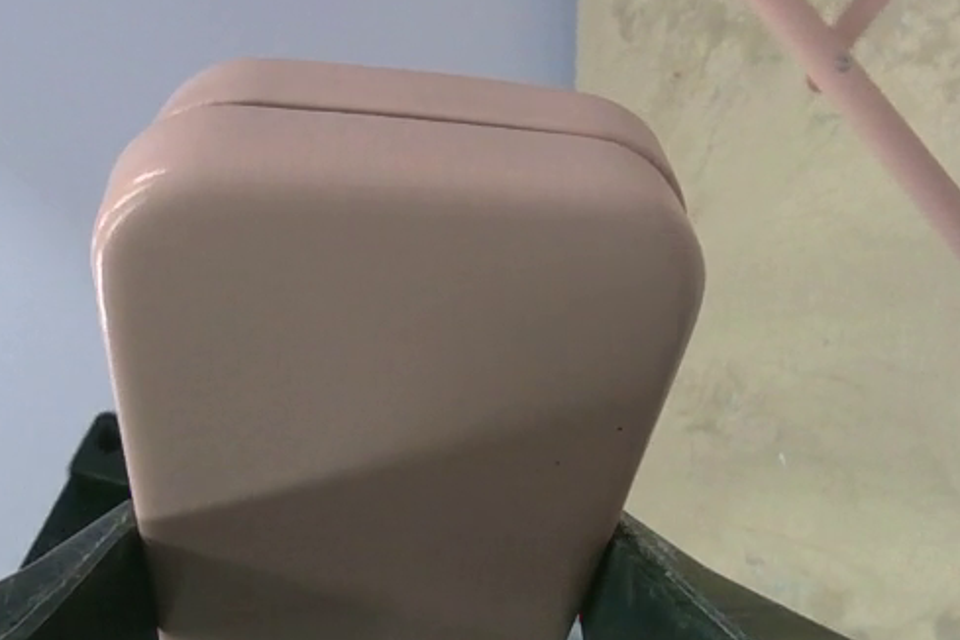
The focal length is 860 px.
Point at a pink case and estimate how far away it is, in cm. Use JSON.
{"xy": [395, 248], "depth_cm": 9.0}
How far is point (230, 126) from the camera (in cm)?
9.1
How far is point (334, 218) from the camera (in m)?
0.088
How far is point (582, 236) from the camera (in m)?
0.089
